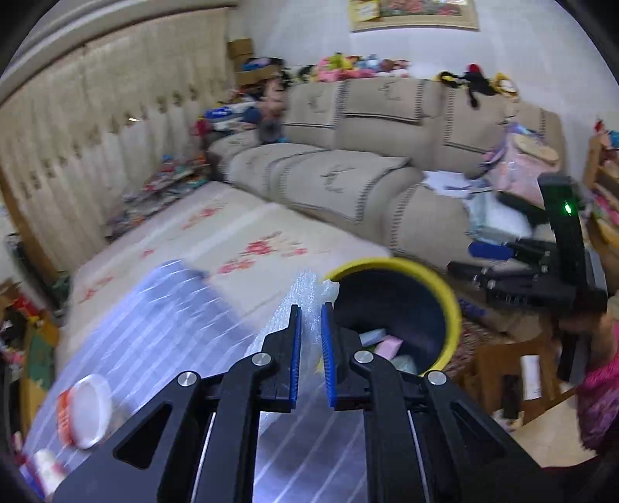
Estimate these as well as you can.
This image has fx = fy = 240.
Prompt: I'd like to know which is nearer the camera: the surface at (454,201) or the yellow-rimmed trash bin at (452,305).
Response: the yellow-rimmed trash bin at (452,305)

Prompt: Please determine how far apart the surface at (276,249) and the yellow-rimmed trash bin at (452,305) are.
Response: around 100.9 cm

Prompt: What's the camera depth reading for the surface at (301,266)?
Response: around 111.3 cm

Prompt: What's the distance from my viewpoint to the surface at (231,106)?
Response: around 183.4 cm

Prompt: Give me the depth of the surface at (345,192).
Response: around 109.6 cm

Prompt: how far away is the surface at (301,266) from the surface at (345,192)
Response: around 40.5 cm

